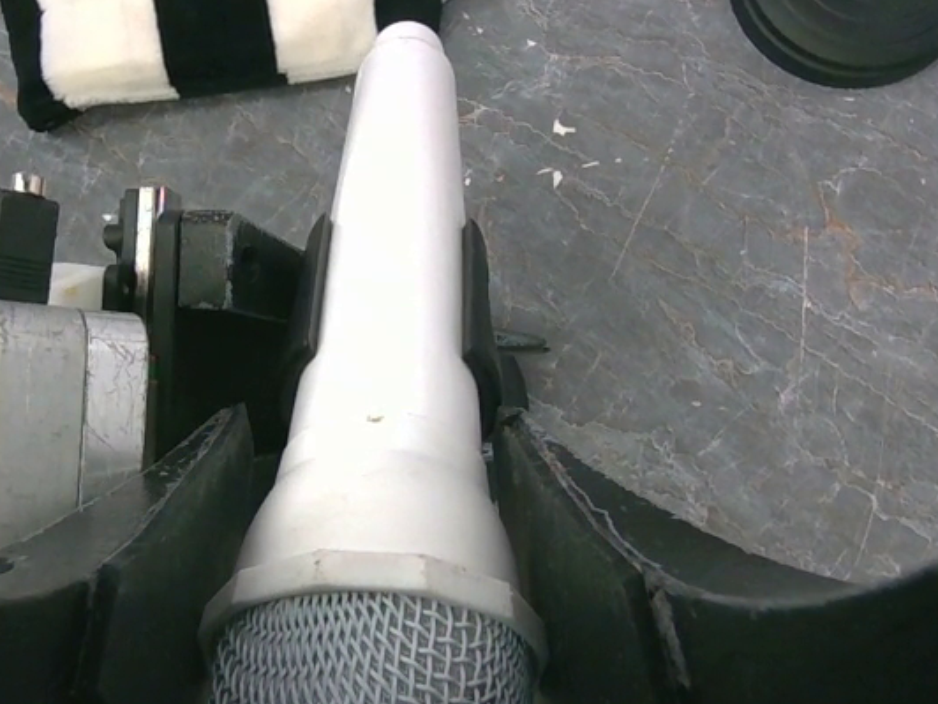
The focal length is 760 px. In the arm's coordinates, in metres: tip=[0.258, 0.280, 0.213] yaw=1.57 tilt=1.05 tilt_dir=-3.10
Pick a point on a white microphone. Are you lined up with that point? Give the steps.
White microphone: at (372, 627)
Going straight down, the gripper lands at: (374, 423)
Error right in the picture ~ 0.005 m
Error up in the picture ~ -0.027 m
Picture right, in the arm's axes = (cos(yaw), sin(yaw)) = (cos(1.57), sin(1.57)) = (0.001, 1.000)
Picture up, in the arm's axes = (-sin(yaw), cos(yaw)) = (-1.000, 0.001)
Move = error right * picture right + error up * picture up = 0.005 * (0.001, 1.000) + (-0.027) * (-1.000, 0.001) = (0.027, 0.005) m
Target = tip + move = (0.258, 0.280) + (0.027, 0.005) = (0.285, 0.285) m
Length of the move = sqrt(0.027**2 + 0.005**2) = 0.027 m
Lined up (within 0.02 m)? 0.027 >= 0.02, so no
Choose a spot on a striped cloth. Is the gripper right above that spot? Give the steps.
Striped cloth: at (164, 4)
Going straight down, the gripper lands at: (374, 423)
Error right in the picture ~ -0.115 m
Error up in the picture ~ 0.205 m
Picture right, in the arm's axes = (cos(yaw), sin(yaw)) = (cos(1.57), sin(1.57)) = (0.001, 1.000)
Picture up, in the arm's axes = (-sin(yaw), cos(yaw)) = (-1.000, 0.001)
Move = error right * picture right + error up * picture up = -0.115 * (0.001, 1.000) + 0.205 * (-1.000, 0.001) = (-0.205, -0.115) m
Target = tip + move = (0.258, 0.280) + (-0.205, -0.115) = (0.053, 0.165) m
Length of the move = sqrt((-0.205)**2 + (-0.115)**2) = 0.235 m
Lined up (within 0.02 m)? 0.235 >= 0.02, so no
